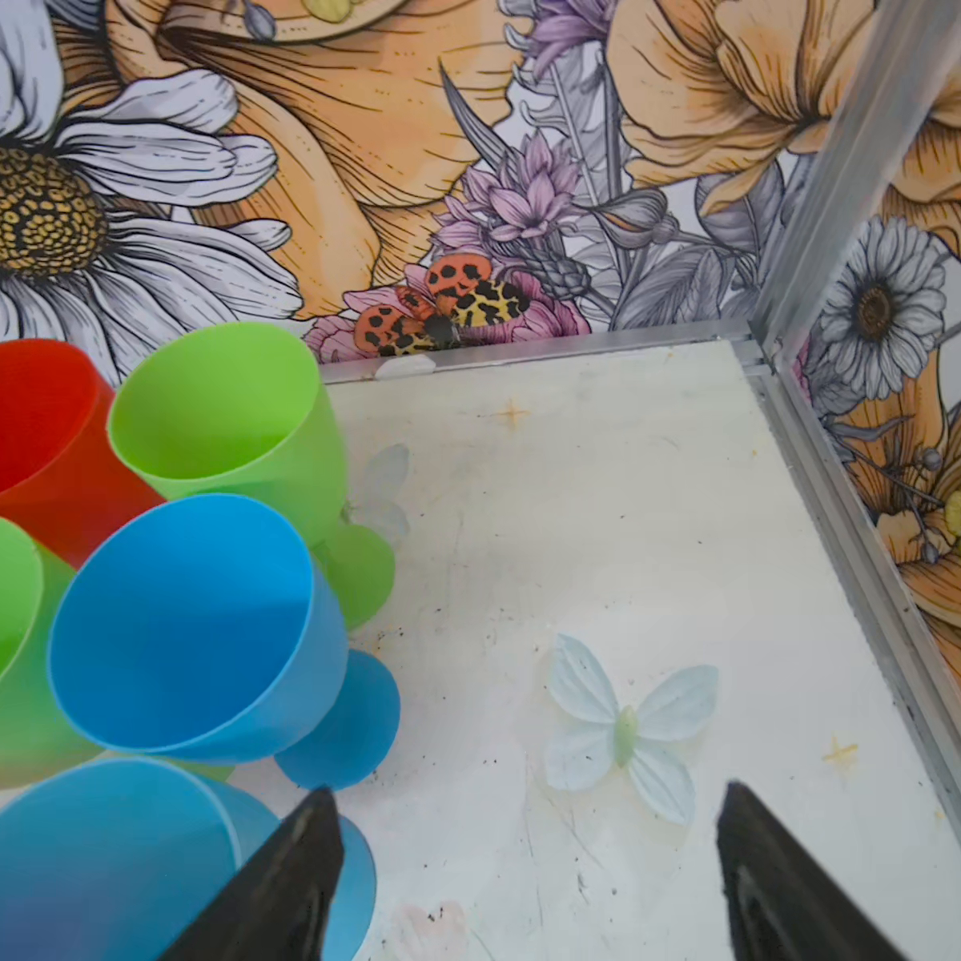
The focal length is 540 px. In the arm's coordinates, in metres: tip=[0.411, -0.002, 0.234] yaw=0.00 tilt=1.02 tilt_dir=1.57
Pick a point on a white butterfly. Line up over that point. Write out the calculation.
White butterfly: at (620, 738)
Going straight down, the gripper lands at: (524, 847)
Error right in the picture ≈ 0.056 m
Error up in the picture ≈ 0.051 m
Picture right, in the arm's axes = (cos(yaw), sin(yaw)) = (cos(0.00), sin(0.00)) = (1.000, 0.000)
Picture up, in the arm's axes = (-sin(yaw), cos(yaw)) = (0.000, 1.000)
Move = error right × picture right + error up × picture up = 0.056 × (1.000, 0.000) + 0.051 × (0.000, 1.000) = (0.056, 0.051) m
New position = tip + move = (0.411, -0.002) + (0.056, 0.051) = (0.467, 0.049) m
Distance to move = √(0.056² + 0.051²) = 0.076 m
Already lined up (within 0.02 m)? 0.076 ≥ 0.02, so no
